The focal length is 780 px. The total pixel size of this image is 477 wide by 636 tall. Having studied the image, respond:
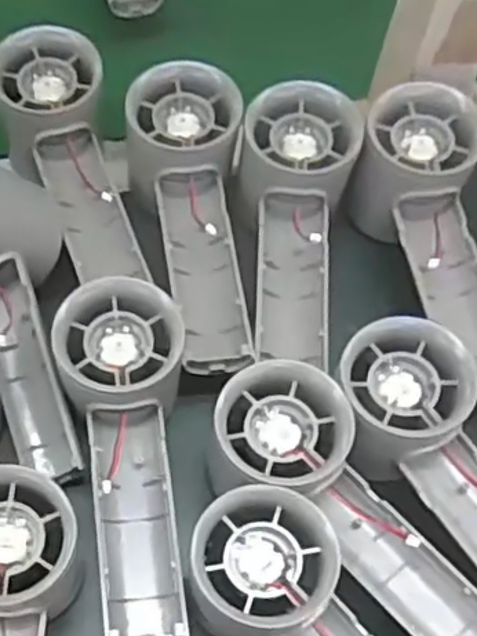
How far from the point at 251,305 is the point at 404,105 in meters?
0.126

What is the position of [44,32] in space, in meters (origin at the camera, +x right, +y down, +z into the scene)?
(-0.101, -0.141, 0.426)

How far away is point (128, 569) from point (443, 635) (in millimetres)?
135

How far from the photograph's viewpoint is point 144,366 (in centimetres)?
34.5

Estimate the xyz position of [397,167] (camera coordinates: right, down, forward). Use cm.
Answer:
(7.4, -6.8, 41.5)

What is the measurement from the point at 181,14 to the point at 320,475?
34.9cm

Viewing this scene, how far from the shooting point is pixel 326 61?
0.514m

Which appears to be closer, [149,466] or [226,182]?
[149,466]

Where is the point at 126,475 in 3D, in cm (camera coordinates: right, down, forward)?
(-5.0, 7.0, 33.9)

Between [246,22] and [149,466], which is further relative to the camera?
[246,22]

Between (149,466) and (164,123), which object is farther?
(164,123)

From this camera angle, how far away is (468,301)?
16.05 inches

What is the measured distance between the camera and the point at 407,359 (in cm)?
35.8

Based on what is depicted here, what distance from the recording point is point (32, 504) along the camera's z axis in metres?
0.300

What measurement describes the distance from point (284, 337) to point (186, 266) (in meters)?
0.062

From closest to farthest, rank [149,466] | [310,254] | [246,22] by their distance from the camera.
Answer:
1. [149,466]
2. [310,254]
3. [246,22]

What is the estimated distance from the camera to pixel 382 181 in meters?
0.424

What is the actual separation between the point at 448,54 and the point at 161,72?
144 mm

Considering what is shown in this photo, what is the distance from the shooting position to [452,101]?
0.425 m

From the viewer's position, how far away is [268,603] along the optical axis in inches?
11.48

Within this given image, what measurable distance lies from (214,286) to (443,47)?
16.3 centimetres

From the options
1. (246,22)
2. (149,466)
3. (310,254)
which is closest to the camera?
(149,466)

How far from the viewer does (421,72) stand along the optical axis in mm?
449
